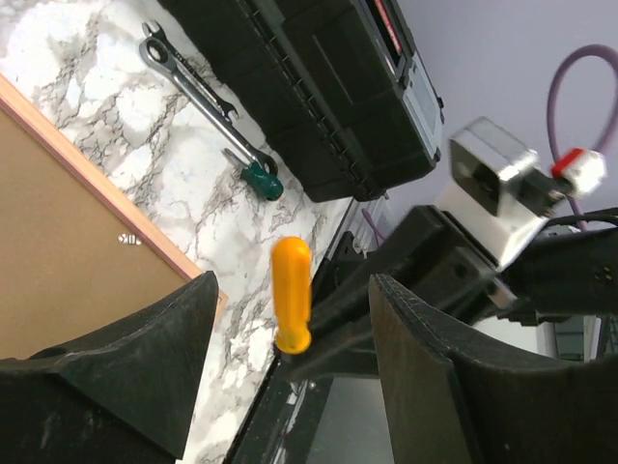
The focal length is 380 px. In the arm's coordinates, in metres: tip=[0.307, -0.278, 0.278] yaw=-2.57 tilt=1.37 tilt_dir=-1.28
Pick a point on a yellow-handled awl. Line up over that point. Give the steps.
Yellow-handled awl: at (291, 256)
Going straight down, the gripper lands at: (43, 330)
Offset right in the image: about 0.009 m
Offset up in the image: about 0.017 m
Image right, in the arm's axes = (cos(yaw), sin(yaw)) = (cos(-2.57), sin(-2.57)) = (-0.841, -0.541)
Image up, in the arm's axes = (-sin(yaw), cos(yaw)) = (0.541, -0.841)
Move = offset right * image right + offset up * image up = 0.009 * (-0.841, -0.541) + 0.017 * (0.541, -0.841) = (0.002, -0.019) m
New position = tip + move = (0.307, -0.278) + (0.002, -0.019) = (0.309, -0.297) m
Distance to move = sqrt(0.002^2 + (-0.019)^2) = 0.019 m
Lined up before the move (within 0.02 m)? 0.019 < 0.02, so yes
